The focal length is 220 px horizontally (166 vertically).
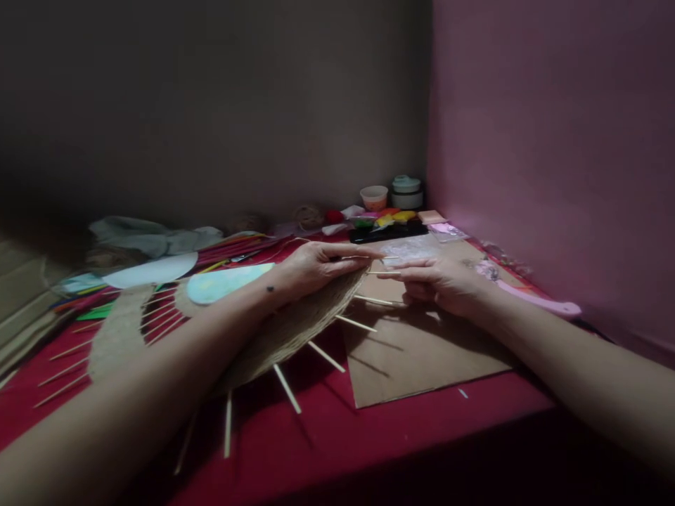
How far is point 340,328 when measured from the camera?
27.4 centimetres

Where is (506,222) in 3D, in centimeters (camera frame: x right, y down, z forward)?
(24.8, -5.9, 29.0)

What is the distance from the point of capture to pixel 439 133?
1.241ft

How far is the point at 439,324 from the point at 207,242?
0.511 metres

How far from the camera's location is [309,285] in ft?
0.738

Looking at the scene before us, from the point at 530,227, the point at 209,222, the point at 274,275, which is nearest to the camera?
the point at 274,275

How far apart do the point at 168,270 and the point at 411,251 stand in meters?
0.436

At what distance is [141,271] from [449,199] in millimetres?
593

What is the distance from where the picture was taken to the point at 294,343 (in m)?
0.224

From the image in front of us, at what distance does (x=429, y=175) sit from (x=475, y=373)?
1.571 feet

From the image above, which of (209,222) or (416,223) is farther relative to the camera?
(209,222)

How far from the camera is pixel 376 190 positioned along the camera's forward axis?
1.719 ft

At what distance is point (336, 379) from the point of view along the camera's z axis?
9.02 inches

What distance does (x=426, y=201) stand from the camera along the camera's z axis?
0.512 metres

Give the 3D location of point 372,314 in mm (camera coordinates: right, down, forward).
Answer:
(47, 105, 281)

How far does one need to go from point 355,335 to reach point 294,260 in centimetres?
13.7

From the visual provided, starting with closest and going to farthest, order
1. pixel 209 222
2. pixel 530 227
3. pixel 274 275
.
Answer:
pixel 274 275 → pixel 530 227 → pixel 209 222

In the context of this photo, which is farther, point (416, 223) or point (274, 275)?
point (416, 223)

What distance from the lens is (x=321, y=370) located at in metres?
0.239

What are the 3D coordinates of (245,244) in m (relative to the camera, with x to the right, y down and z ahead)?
(-0.187, -0.024, 0.514)

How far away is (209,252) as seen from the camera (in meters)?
0.492

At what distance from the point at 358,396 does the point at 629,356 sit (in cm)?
22.6
